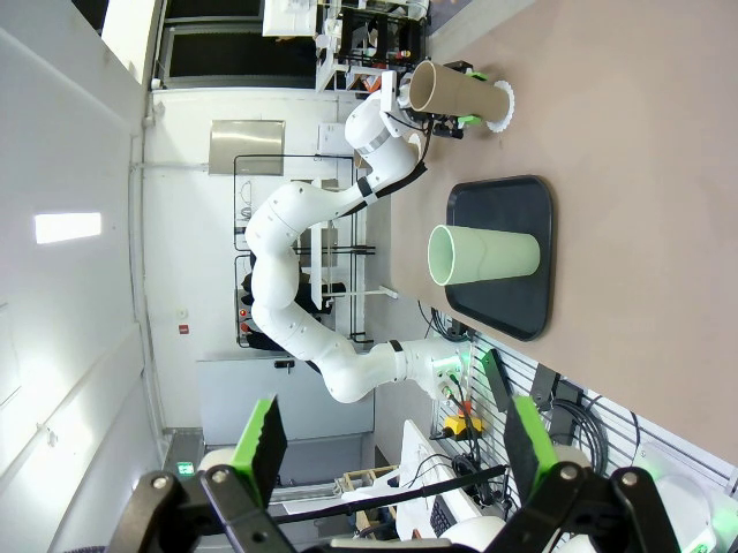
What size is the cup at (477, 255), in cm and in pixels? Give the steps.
True span ≈ 17.3 cm
Edge pixels: (428, 255), (539, 255)
Span in pixels = 539 − 428 = 111 px
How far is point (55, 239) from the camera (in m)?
2.273
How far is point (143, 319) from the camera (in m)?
4.013
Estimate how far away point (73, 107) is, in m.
2.324
